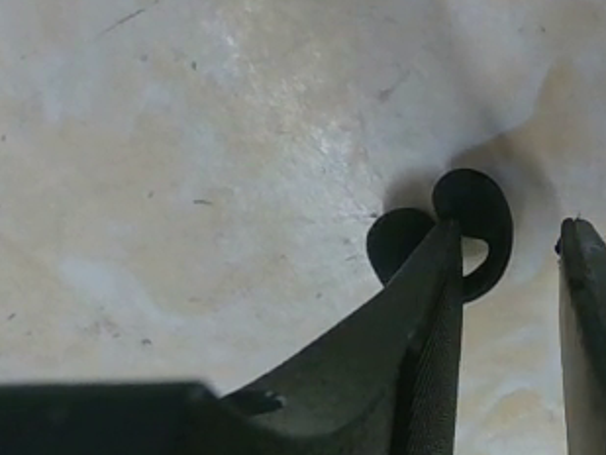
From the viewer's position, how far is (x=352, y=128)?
0.512ft

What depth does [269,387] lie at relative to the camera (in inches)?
3.33

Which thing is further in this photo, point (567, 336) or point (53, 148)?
point (53, 148)

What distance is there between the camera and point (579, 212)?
0.498 feet

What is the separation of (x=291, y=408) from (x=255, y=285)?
105mm

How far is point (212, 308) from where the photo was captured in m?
0.185

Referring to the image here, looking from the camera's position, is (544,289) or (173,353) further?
(173,353)

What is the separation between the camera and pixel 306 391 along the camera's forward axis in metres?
0.081

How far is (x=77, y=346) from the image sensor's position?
199 mm

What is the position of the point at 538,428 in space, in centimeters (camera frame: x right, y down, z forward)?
(5.0, 4.3, 17.9)

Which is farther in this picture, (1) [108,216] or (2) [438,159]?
(1) [108,216]

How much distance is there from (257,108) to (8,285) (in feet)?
0.231

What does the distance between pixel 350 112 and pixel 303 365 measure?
0.073 metres

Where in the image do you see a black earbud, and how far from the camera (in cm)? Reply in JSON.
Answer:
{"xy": [477, 208], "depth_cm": 15.4}

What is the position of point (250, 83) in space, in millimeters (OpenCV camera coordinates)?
(-9, -26, 157)

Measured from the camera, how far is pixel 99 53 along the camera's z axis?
163mm

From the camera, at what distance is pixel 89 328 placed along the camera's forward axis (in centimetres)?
19.6

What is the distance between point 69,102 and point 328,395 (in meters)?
0.108
